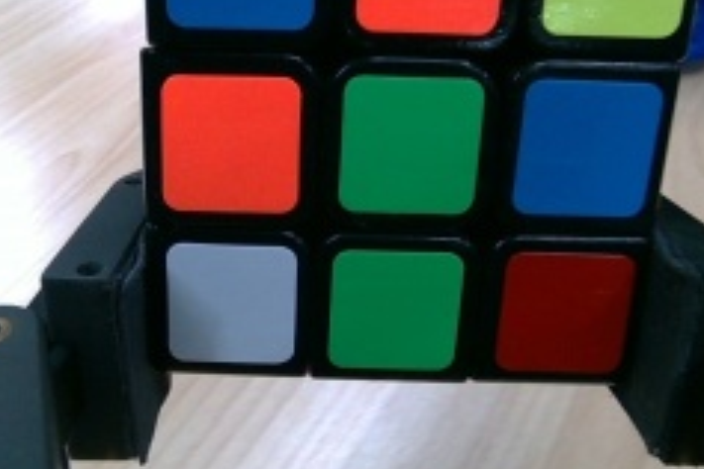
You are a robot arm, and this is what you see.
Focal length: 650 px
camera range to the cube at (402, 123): 7.8 cm.
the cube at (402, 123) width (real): 1.7 cm.
